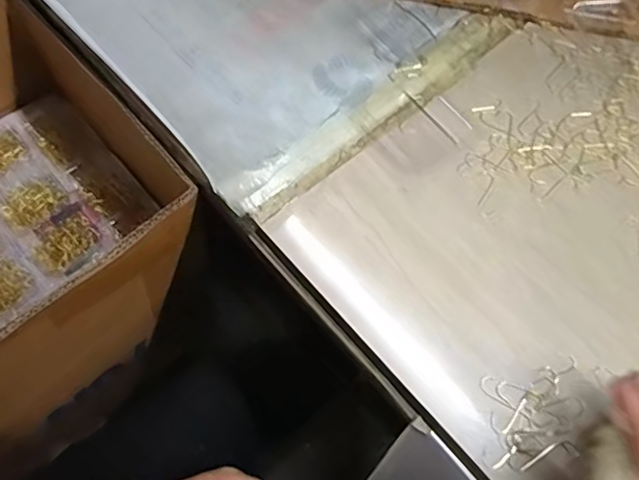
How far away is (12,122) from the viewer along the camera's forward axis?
0.614 metres

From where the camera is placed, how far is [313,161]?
0.459m

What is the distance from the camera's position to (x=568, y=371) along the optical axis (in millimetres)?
410

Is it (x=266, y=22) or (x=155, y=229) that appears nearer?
(x=155, y=229)

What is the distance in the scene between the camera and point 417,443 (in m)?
0.391

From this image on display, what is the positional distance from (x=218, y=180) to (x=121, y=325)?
0.213 m

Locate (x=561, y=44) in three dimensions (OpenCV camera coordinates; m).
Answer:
(0.224, -0.183, 0.538)

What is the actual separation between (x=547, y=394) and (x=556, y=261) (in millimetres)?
103

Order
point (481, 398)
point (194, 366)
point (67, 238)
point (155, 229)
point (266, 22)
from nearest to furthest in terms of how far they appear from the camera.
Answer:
point (481, 398), point (155, 229), point (266, 22), point (67, 238), point (194, 366)

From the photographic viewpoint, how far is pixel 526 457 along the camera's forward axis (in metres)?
0.382

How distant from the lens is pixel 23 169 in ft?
1.944

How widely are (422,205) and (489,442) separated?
0.596 feet

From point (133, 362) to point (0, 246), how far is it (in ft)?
0.709

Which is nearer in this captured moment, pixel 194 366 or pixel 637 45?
pixel 637 45

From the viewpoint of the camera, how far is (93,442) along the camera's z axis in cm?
62.1

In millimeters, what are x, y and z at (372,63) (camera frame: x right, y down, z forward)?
(47, -161, 504)

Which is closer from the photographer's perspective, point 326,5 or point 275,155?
point 275,155

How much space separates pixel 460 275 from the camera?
427 millimetres

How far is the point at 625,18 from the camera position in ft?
1.796

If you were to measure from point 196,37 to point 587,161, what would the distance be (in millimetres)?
360

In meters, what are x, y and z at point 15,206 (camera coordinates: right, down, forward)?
(-0.337, -0.038, 0.565)

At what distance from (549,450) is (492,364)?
64mm

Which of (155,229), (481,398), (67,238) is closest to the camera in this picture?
(481,398)
